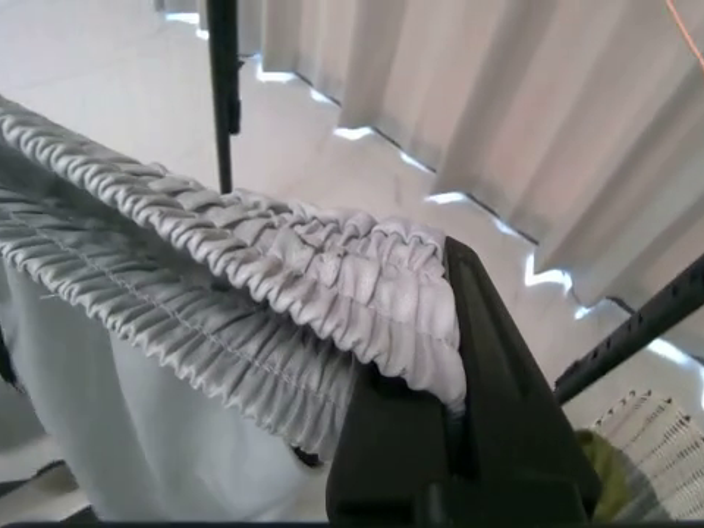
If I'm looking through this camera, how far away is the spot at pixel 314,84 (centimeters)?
176.3
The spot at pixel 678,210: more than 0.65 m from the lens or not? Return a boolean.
true
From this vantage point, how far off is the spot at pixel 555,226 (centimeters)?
139.8
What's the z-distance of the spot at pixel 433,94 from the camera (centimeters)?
143.2
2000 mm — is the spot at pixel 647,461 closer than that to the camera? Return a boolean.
true
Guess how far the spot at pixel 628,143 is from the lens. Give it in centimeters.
106.0
